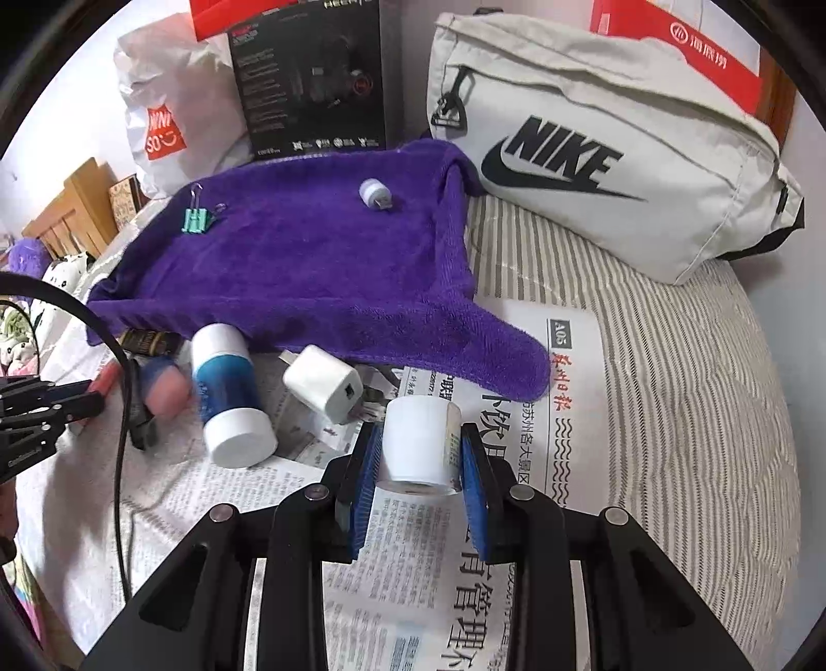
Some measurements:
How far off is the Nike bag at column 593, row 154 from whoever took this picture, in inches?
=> 7.1 inches
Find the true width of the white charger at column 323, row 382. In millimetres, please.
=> 27 millimetres
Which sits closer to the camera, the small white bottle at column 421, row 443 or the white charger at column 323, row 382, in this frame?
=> the small white bottle
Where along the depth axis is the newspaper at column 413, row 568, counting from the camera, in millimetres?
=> 116 millimetres
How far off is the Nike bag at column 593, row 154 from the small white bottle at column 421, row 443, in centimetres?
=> 23.7 centimetres
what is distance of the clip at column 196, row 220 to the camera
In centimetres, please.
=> 25.4 centimetres
